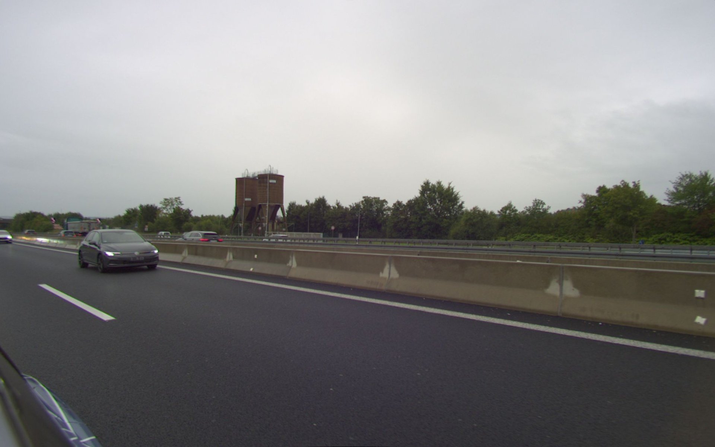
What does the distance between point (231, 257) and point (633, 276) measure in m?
11.3

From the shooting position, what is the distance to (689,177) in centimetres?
5520

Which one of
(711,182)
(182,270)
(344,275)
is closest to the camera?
(344,275)

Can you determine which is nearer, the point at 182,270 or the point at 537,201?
the point at 182,270

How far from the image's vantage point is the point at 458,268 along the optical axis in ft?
24.1

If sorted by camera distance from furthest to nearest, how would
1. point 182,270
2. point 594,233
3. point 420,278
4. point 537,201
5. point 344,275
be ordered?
point 537,201 > point 594,233 > point 182,270 > point 344,275 > point 420,278

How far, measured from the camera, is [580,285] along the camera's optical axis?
5957 mm

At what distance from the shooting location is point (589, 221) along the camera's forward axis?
66.8m

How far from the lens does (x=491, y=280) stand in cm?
691

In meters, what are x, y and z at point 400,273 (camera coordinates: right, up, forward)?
(1.07, -1.10, 8.23)

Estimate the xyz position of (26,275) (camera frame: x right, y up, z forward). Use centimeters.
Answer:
(-1111, -176, 1268)

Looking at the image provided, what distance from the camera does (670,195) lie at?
5687cm

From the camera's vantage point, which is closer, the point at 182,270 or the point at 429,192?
the point at 182,270

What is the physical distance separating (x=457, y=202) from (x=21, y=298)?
66.5 metres

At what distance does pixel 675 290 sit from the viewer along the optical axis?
5198mm

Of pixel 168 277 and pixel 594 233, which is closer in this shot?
pixel 168 277

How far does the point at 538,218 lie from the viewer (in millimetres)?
74823

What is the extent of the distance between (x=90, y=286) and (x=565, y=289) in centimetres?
1106

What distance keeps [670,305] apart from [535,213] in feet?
251

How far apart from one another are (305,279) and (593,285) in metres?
6.63

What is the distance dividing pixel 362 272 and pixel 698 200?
65.2 meters

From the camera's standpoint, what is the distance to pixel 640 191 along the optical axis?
4123cm

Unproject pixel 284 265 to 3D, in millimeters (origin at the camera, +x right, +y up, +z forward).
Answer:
(-2003, -1251, 11010)
